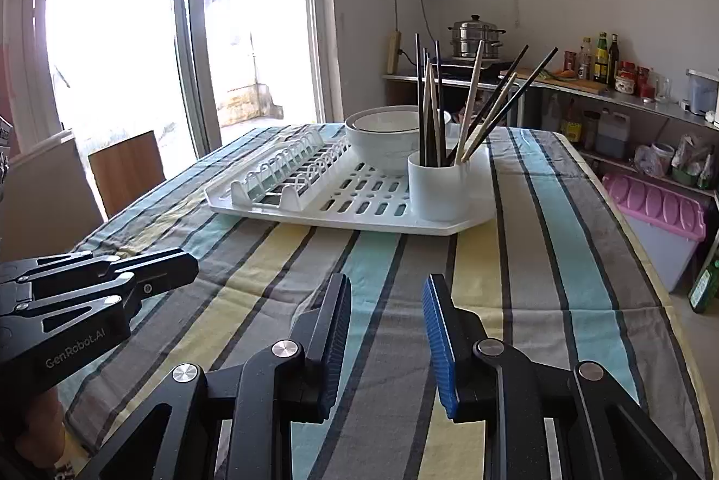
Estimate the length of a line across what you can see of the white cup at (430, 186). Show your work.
Actual size ≈ 6.4 cm
Opposite edges: (409, 186), (469, 187)
Size in pixels = sqrt((469 - 409)^2 + (187 - 186)^2) = 60 px
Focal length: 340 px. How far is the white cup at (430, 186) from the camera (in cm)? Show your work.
Depth = focal length * actual size / size in pixels = 340 * 6.4 / 60 = 36.3 cm
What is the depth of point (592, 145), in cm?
138.7
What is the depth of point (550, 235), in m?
0.336
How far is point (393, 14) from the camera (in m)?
1.583
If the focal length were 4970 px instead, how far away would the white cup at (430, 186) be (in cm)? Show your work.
Depth = focal length * actual size / size in pixels = 4970 * 6.4 / 60 = 530.1 cm
